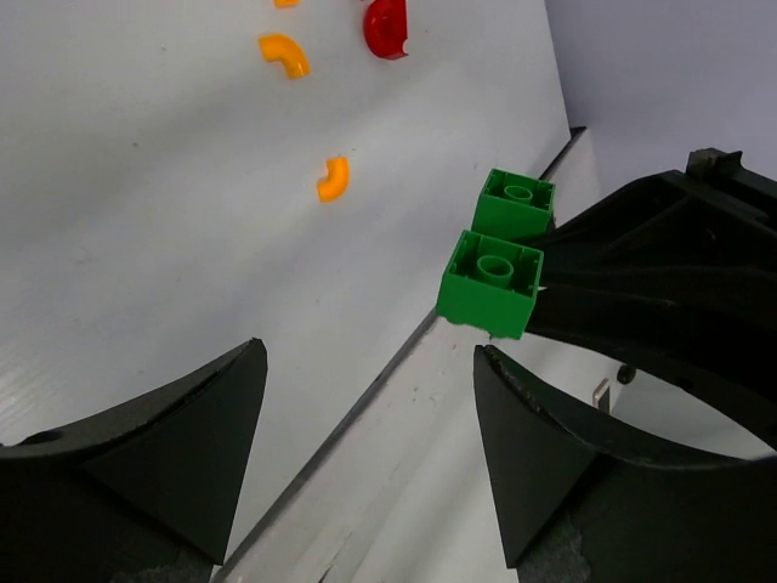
**Question:** Is the red half-disc at (386, 27) less than 10 inches away from the gripper tips or not? Return JSON.
**Answer:** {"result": false}

